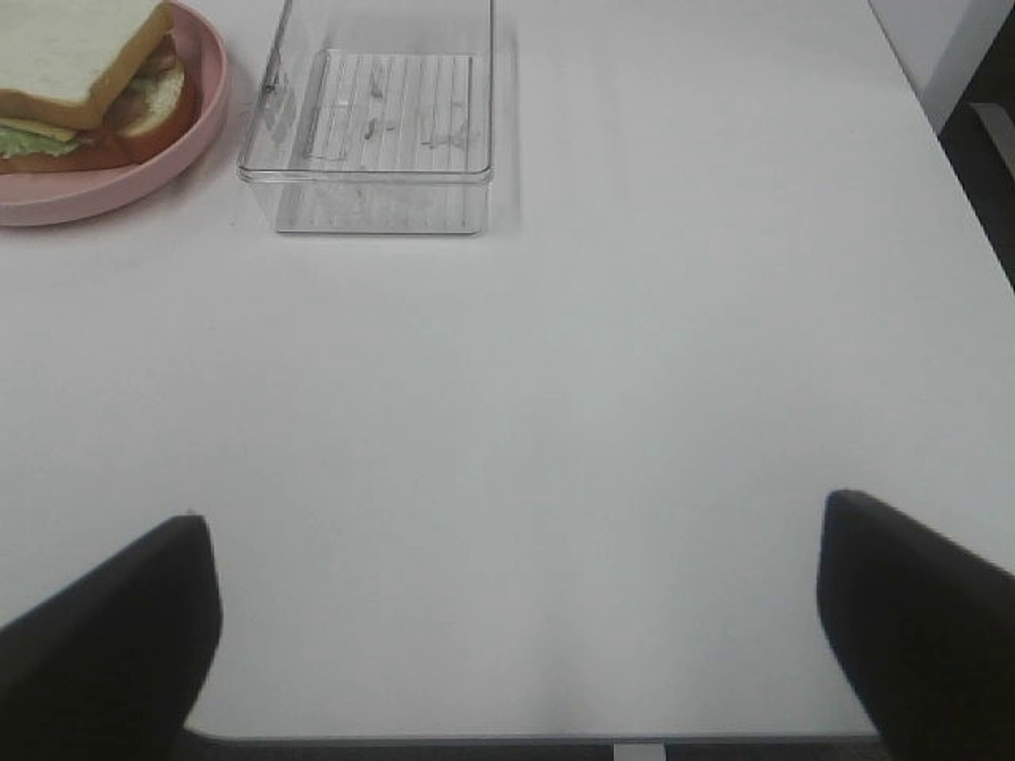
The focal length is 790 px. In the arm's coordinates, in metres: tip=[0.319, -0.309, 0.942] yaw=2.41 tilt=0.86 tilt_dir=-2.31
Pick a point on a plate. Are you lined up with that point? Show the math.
Plate: at (61, 197)
Spot straight below the gripper: (485, 698)
Error right in the picture ≈ -0.227 m
Error up in the picture ≈ 0.245 m
Picture right, in the arm's axes = (cos(yaw), sin(yaw)) = (cos(2.41), sin(2.41)) = (-0.744, 0.668)
Picture up, in the arm's axes = (-sin(yaw), cos(yaw)) = (-0.668, -0.744)
Move = error right × picture right + error up × picture up = -0.227 × (-0.744, 0.668) + 0.245 × (-0.668, -0.744) = (0.005, -0.334) m
New position = tip + move = (0.319, -0.309) + (0.005, -0.334) = (0.324, -0.643) m
Length of the move = √(0.005² + (-0.334)²) = 0.334 m
Lined up (within 0.02 m)? 0.334 ≥ 0.02, so no
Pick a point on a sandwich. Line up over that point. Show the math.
Sandwich: at (97, 87)
Spot straight below the gripper: (485, 698)
Error right in the picture ≈ -0.222 m
Error up in the picture ≈ 0.319 m
Picture right, in the arm's axes = (cos(yaw), sin(yaw)) = (cos(2.41), sin(2.41)) = (-0.744, 0.668)
Picture up, in the arm's axes = (-sin(yaw), cos(yaw)) = (-0.668, -0.744)
Move = error right × picture right + error up × picture up = -0.222 × (-0.744, 0.668) + 0.319 × (-0.668, -0.744) = (-0.048, -0.386) m
New position = tip + move = (0.319, -0.309) + (-0.048, -0.386) = (0.271, -0.695) m
Length of the move = √((-0.048)² + (-0.386)²) = 0.389 m
Already lined up (within 0.02 m)? 0.389 ≥ 0.02, so no
